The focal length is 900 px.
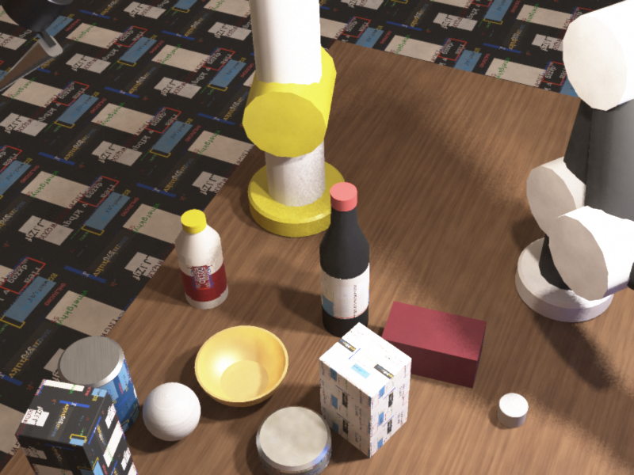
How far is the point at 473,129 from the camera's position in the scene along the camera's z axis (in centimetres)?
143.8

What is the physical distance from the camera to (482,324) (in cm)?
109.6

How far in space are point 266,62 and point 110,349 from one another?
39.3cm

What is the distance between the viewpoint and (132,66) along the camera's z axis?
116.86 inches

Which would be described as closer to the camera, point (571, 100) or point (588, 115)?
point (588, 115)

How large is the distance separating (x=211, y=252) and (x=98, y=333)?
116.2 centimetres

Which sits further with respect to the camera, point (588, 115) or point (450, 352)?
point (450, 352)

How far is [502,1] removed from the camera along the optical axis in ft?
10.37

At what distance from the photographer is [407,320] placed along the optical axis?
3.623 ft

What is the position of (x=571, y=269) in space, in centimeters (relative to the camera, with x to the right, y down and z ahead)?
(27.5, 3.5, 97.5)

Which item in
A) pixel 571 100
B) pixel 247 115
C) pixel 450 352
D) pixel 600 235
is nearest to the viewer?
pixel 600 235

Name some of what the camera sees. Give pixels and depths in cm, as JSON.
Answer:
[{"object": "bottle", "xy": [200, 261], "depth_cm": 113.4}, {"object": "box", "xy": [364, 389], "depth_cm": 95.6}]

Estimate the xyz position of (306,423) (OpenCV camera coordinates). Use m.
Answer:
(-0.012, 0.212, 1.034)

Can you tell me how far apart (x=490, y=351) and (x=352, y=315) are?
0.18 meters

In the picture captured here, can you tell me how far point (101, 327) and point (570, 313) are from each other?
137.1 centimetres

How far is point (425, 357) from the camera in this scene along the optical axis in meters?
1.09

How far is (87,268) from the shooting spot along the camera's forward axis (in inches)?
92.62

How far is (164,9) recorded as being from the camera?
3197 mm
